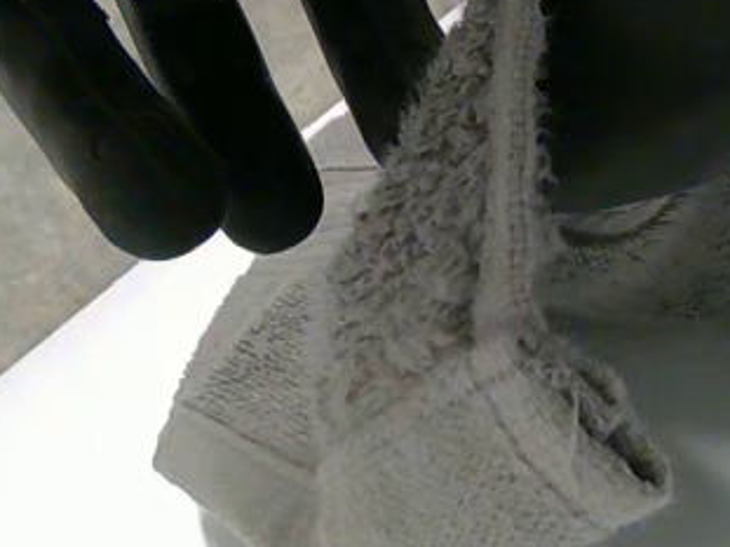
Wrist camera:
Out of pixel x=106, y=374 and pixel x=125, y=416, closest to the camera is pixel x=125, y=416.
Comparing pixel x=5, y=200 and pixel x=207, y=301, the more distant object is pixel x=5, y=200.
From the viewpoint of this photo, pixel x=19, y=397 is 54 centimetres away.
